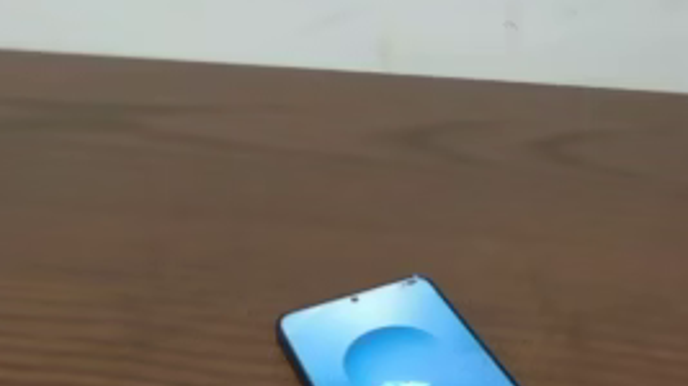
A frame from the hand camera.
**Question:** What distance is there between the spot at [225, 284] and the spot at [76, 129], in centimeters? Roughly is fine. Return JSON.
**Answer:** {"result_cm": 19}

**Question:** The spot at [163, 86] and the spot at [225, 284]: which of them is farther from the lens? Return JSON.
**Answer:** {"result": "spot at [163, 86]"}

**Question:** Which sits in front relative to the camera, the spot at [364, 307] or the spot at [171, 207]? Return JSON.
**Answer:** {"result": "spot at [364, 307]"}

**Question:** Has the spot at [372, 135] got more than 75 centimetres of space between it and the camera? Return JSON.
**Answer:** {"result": false}

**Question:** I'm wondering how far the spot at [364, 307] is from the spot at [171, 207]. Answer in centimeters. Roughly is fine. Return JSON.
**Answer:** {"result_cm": 14}

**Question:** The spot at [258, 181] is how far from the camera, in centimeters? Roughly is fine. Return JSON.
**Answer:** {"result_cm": 49}

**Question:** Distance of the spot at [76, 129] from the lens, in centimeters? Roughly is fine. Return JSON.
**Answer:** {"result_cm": 54}

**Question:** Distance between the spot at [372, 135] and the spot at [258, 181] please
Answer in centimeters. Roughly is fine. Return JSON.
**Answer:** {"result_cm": 9}

